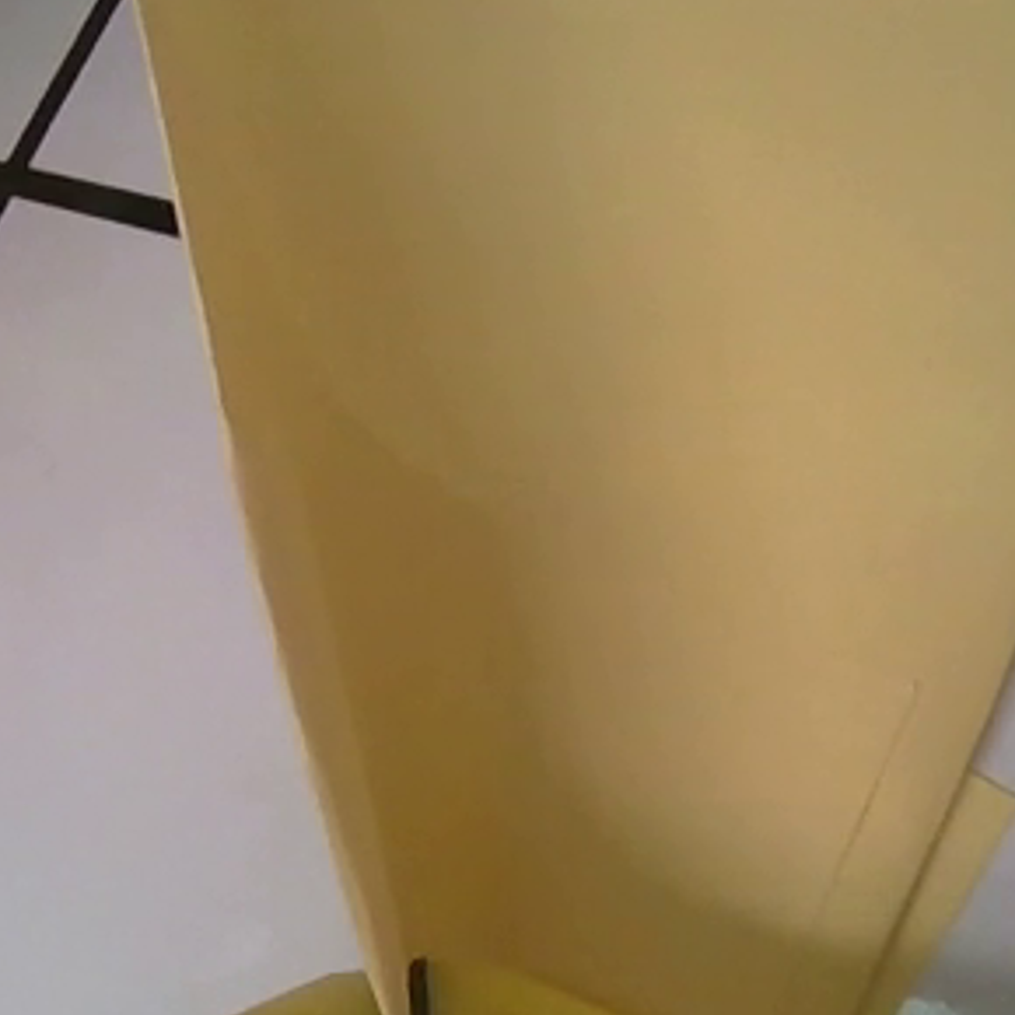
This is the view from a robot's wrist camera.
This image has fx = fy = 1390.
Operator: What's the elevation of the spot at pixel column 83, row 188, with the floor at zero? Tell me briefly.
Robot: Measured up from the floor, the spot at pixel column 83, row 188 is at 0.0 cm.
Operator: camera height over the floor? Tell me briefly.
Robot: The camera is 10.3 cm above the floor.
